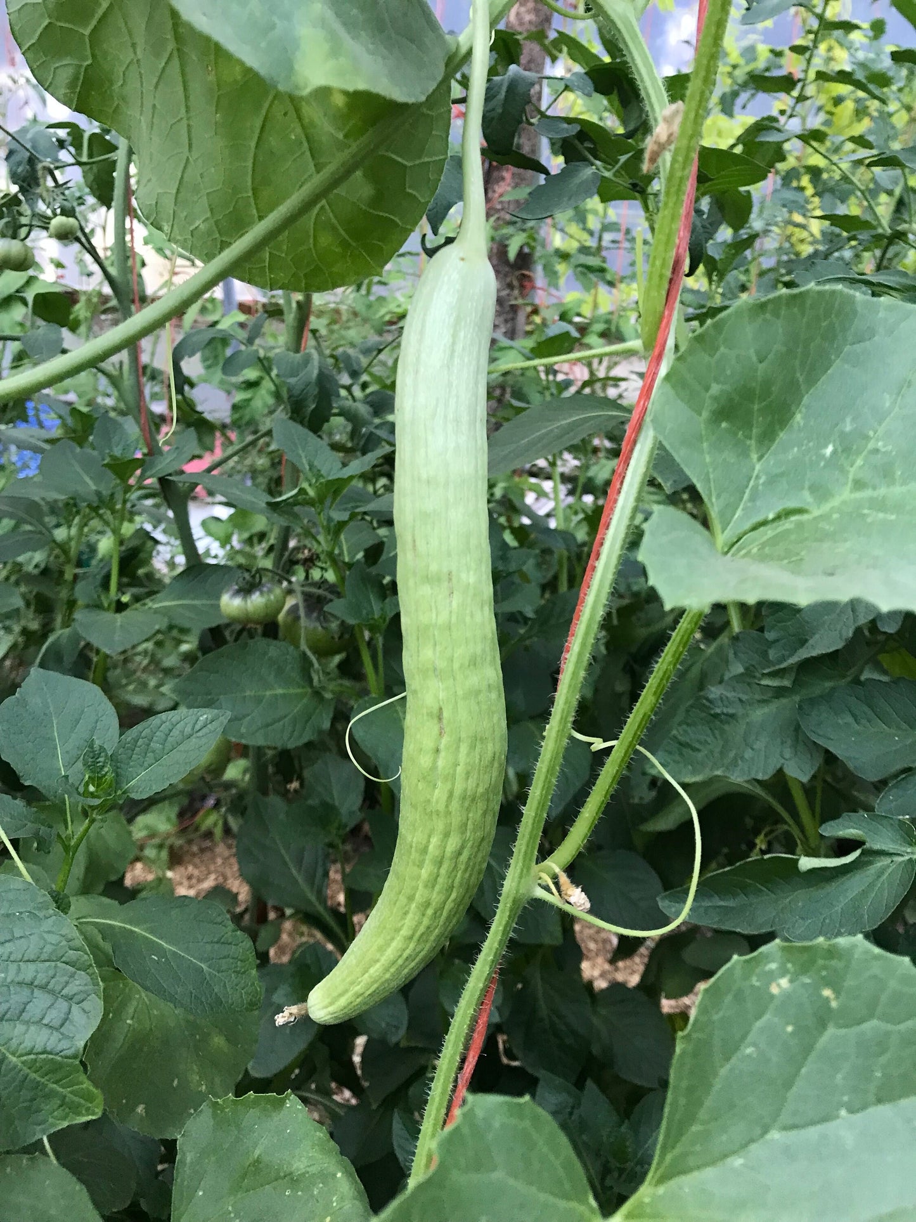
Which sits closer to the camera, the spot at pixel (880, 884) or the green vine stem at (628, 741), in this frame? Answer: the green vine stem at (628, 741)
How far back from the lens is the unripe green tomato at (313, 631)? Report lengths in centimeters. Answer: 86.2 centimeters
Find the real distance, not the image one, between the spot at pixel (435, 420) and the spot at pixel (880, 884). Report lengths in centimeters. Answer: 33.9 centimeters
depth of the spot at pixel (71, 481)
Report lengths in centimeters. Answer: 81.0 centimeters
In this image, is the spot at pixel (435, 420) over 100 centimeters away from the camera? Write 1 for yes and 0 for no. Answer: 0
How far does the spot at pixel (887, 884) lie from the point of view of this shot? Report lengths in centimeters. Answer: 57.4 centimeters
